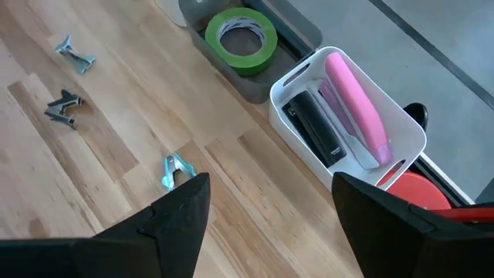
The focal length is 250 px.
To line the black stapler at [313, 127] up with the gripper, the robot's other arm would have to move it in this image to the left.
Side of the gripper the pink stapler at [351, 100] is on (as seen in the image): right
